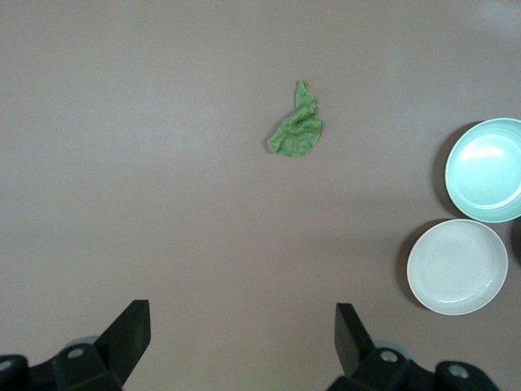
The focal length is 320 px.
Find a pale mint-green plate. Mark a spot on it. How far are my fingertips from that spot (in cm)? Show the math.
Where the fingertips would meet: pixel (243, 318), depth ≈ 16.4 cm
Pale mint-green plate: pixel (483, 162), depth ≈ 60.9 cm
Forward = object depth - fingertip depth = 60.9 - 16.4 = 44.5 cm
Right of the fingertips ≈ 44.0 cm
Down from the fingertips ≈ -13.3 cm
Distance = sqrt(forward^2 + right^2 + down^2) = sqrt(44.5^2 + 44.0^2 + (-13.3)^2) = 64.0 cm
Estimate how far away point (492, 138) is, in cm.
60.1
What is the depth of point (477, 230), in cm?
62.5
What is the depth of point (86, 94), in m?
0.613
